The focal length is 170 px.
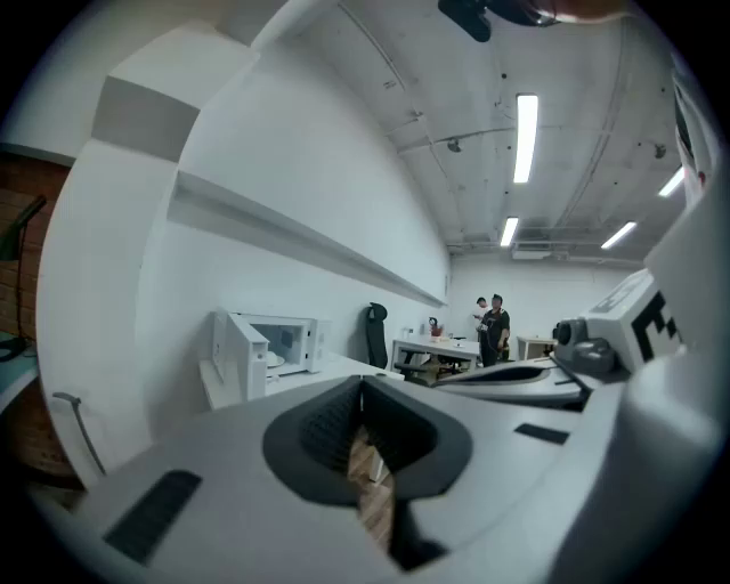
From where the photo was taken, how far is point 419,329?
9.557 ft

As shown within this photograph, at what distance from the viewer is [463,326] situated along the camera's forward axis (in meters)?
4.360

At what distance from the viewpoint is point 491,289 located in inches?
166.42

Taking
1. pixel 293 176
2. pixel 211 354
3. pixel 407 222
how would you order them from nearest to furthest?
pixel 211 354, pixel 293 176, pixel 407 222

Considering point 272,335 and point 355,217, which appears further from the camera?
point 355,217

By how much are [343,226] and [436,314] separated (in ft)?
11.816

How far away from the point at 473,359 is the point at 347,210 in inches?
71.32

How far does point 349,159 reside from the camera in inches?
42.10

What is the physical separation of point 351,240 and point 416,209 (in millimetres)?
1697

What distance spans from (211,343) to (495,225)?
4.891m

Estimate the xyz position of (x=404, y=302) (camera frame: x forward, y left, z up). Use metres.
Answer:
(2.291, -0.526, -0.156)

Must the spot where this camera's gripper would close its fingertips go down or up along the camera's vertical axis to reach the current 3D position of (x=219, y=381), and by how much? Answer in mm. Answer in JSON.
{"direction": "down", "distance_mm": 271}

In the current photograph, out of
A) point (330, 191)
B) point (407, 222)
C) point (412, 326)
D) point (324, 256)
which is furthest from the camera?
point (412, 326)

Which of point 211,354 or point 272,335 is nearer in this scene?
point 211,354

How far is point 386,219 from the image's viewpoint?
1.526 meters

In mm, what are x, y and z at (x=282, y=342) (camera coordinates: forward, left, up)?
(774, 406, -252)

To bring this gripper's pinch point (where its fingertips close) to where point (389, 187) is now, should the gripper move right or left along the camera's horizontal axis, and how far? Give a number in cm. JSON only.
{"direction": "right", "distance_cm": 23.7}

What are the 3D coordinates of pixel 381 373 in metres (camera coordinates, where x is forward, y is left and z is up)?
(0.845, -0.084, -0.430)

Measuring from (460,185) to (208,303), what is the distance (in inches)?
135.44

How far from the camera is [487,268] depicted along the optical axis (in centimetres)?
436.7

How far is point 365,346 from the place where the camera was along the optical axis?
1.573m

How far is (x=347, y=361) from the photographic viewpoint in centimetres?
98.2

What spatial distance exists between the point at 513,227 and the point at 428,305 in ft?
7.691

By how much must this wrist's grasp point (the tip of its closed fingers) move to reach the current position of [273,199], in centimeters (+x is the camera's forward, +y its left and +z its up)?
(55.2, 42.0, 46.7)

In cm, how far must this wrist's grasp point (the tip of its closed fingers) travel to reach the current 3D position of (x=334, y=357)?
97.3

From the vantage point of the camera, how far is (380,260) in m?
1.447

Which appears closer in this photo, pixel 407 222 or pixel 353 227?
pixel 353 227
